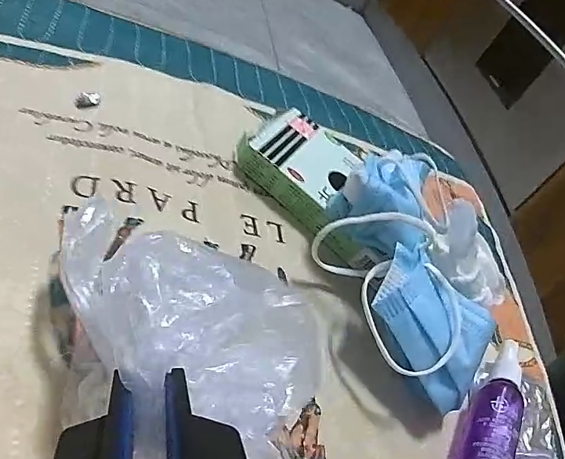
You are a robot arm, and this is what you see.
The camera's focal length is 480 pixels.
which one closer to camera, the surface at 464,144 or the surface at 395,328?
The surface at 395,328.
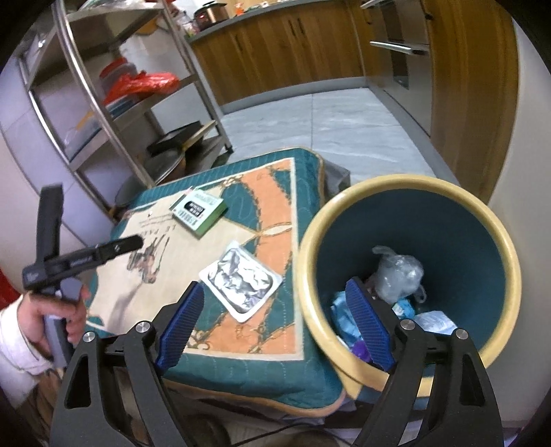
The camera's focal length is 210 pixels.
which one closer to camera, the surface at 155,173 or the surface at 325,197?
The surface at 325,197.
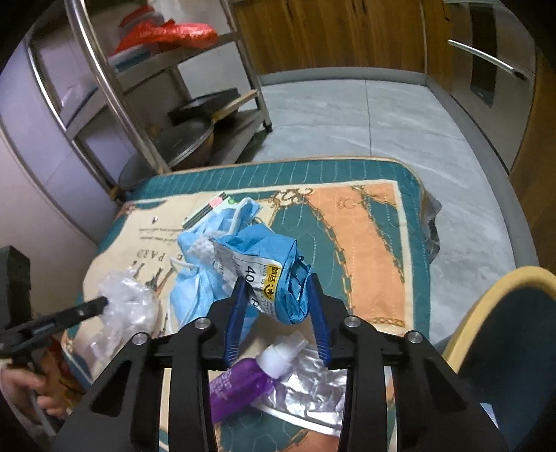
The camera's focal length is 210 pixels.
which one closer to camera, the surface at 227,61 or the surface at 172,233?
The surface at 172,233.
